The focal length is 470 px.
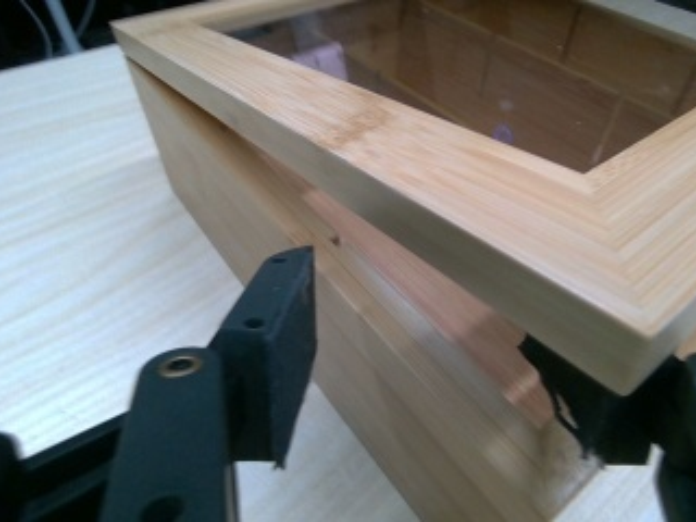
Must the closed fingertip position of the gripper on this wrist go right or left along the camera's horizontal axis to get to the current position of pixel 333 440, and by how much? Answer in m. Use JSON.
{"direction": "left", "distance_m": 0.023}

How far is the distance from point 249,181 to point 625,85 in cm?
21.1

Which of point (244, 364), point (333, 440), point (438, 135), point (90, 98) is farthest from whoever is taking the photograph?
point (90, 98)

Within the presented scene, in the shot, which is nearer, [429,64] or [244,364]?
[244,364]

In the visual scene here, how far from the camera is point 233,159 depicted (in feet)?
0.529

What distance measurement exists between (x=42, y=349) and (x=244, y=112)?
0.465 feet

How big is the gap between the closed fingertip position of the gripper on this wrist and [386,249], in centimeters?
11.8

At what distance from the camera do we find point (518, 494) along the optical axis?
85 millimetres

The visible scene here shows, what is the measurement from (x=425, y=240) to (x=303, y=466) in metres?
0.112

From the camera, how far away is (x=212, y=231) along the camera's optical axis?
22.2 cm

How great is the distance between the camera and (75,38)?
1.664 meters

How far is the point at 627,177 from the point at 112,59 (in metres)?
0.401

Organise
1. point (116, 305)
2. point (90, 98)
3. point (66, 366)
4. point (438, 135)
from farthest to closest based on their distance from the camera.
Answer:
point (90, 98) > point (116, 305) > point (66, 366) > point (438, 135)

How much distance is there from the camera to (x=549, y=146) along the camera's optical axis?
216mm

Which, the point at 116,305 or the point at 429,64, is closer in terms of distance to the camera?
the point at 116,305

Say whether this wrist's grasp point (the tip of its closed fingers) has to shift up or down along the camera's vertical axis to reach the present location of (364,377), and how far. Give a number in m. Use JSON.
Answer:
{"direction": "down", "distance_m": 0.021}

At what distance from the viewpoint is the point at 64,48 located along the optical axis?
1.666 meters

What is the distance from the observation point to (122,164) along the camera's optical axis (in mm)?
285

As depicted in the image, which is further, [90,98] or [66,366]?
[90,98]

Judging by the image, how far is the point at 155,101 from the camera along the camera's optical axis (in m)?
0.204

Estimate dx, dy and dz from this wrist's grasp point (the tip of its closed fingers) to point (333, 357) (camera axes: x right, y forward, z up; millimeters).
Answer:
(-22, 27, -21)

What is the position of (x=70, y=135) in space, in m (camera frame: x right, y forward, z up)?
(-0.172, 0.306, 0.078)

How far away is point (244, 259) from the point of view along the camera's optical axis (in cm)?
19.2

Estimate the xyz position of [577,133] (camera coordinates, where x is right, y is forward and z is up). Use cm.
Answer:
(10.3, 20.5, 5.7)

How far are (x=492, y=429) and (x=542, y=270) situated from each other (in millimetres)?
38

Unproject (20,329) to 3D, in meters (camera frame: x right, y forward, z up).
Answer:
(-0.135, 0.205, -0.028)

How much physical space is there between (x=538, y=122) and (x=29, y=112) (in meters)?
0.321
